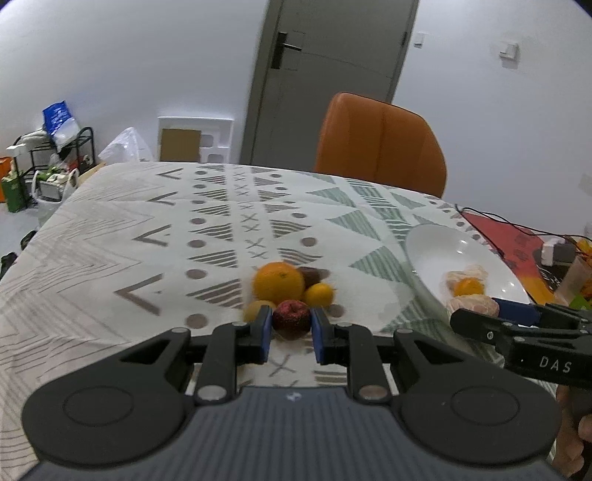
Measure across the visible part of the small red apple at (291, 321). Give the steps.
Real span ≈ 2.1 cm
Edges: (291, 299), (291, 339)
Span in pixels = 339 − 299 = 40 px
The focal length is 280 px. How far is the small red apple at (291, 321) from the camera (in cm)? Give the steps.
Distance = focal length × real span / span in pixels = 280 × 2.1 / 40 = 14.7 cm
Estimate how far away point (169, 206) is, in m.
0.326
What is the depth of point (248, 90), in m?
1.400
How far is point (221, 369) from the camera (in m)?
0.070
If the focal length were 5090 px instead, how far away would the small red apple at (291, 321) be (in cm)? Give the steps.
Distance = focal length × real span / span in pixels = 5090 × 2.1 / 40 = 267.2 cm
